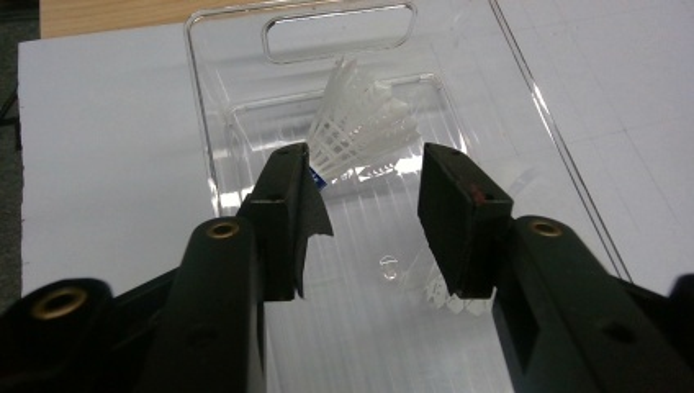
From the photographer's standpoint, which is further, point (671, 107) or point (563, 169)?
point (671, 107)

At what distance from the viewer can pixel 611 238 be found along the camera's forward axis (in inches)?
9.11

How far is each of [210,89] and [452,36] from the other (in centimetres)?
18.5

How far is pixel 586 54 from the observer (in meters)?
0.281

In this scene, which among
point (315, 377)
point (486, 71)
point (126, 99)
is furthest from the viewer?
point (486, 71)

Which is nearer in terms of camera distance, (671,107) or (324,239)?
(324,239)

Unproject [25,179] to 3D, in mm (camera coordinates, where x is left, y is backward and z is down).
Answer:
(191, -207, -11)

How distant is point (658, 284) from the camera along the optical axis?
22.4cm

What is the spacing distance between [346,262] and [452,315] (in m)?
0.069

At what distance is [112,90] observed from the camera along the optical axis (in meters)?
0.230

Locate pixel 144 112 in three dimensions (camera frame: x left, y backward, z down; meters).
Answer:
(0.132, -0.227, -0.056)

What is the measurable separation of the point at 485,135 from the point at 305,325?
17.4 cm

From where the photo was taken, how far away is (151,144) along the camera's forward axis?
0.221 metres

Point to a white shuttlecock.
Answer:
(360,123)

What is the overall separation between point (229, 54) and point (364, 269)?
174 mm

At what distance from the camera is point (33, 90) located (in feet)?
0.738

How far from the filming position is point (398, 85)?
25.2cm

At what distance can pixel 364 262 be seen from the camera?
0.210 m
